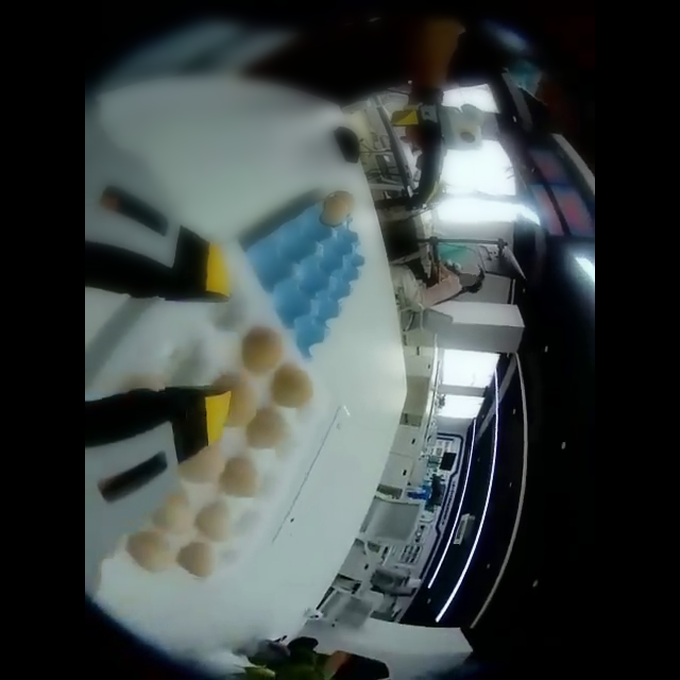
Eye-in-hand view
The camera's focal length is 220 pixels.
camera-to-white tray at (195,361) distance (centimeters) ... 13.2
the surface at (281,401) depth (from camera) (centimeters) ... 19.7
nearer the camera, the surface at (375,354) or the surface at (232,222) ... surface at (232,222)
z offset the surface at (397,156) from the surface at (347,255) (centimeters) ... 10.3
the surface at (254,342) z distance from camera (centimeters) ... 17.2
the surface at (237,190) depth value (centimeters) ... 17.1
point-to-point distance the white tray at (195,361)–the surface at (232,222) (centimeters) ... 13.5
